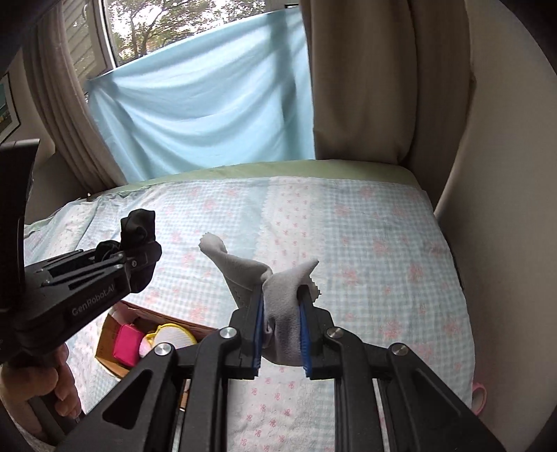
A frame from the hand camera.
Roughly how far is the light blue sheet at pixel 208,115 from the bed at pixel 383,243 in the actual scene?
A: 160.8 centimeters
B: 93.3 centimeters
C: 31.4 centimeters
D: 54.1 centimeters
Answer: B: 93.3 centimeters
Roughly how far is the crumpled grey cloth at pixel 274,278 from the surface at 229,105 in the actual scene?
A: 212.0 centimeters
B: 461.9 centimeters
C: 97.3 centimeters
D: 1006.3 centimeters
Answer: C: 97.3 centimeters
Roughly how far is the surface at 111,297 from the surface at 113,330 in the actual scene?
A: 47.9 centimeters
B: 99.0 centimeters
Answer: A: 47.9 centimeters
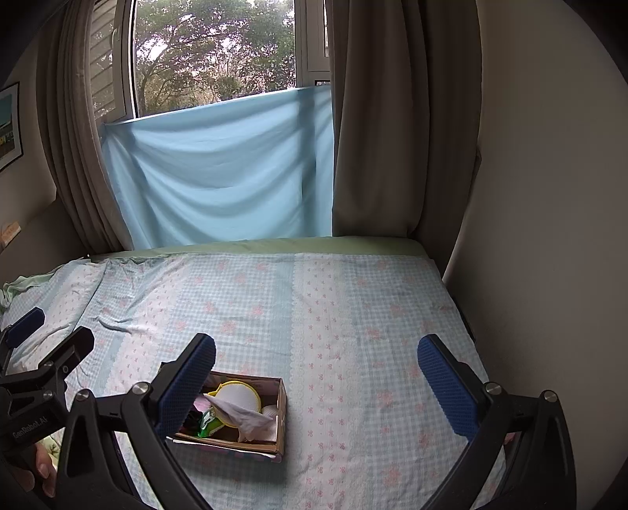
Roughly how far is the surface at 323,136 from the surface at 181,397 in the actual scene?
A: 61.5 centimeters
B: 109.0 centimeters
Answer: B: 109.0 centimeters
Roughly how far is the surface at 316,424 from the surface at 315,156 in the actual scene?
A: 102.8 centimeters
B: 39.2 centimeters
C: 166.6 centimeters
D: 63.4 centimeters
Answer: A: 102.8 centimeters
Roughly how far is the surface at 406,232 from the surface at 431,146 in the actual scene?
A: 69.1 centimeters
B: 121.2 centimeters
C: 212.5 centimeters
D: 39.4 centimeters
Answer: D: 39.4 centimeters
